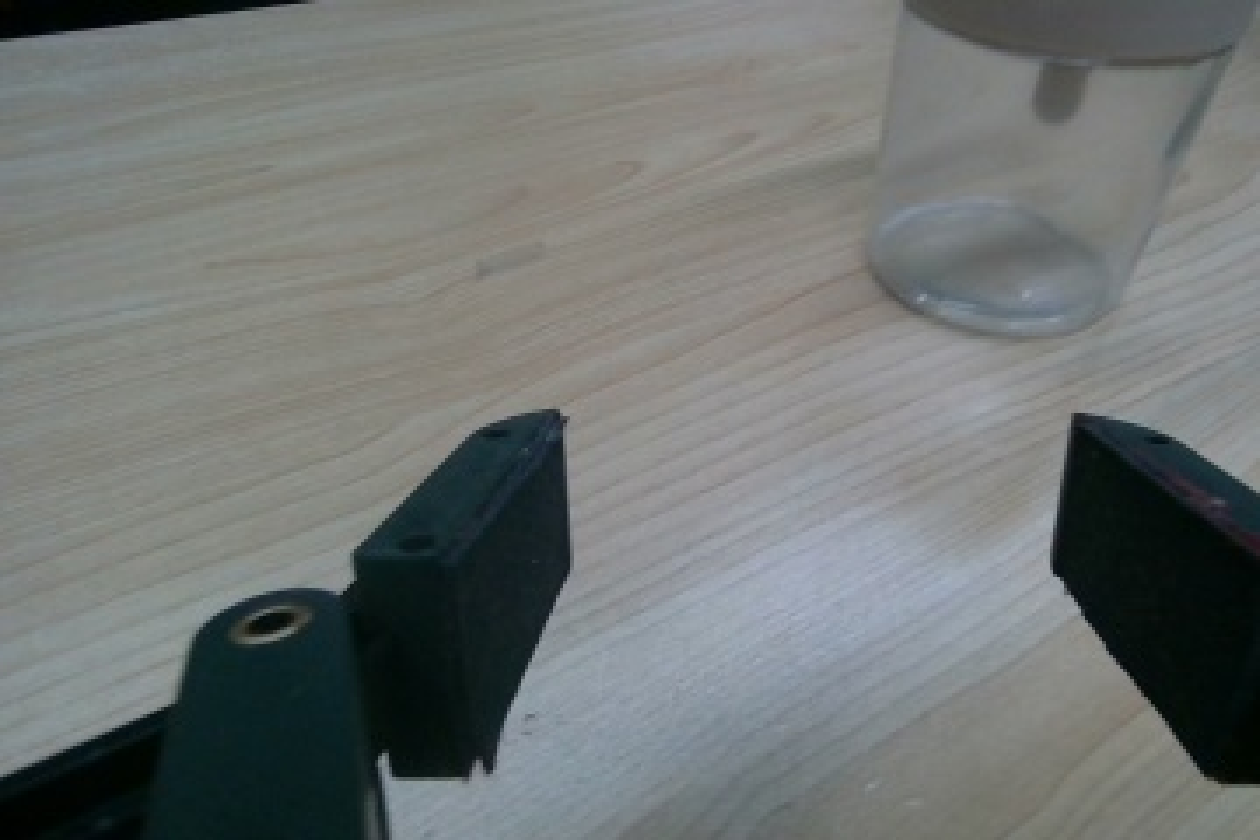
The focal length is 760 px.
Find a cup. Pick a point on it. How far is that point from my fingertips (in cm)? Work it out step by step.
Where the fingertips would meet: at (807, 471), depth ≈ 11.4 cm
Cup: at (1030, 166), depth ≈ 17.8 cm
Ahead = object depth − fingertip depth = 17.8 − 11.4 = 6.4 cm
Right of the fingertips ≈ 5.8 cm
Down from the fingertips ≈ -6.8 cm
Distance = √(ahead² + right² + down²) = √(6.4² + 5.8² + (-6.8)²) = 11.0 cm
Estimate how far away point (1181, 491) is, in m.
0.077
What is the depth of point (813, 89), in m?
0.328
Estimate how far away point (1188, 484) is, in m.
0.078
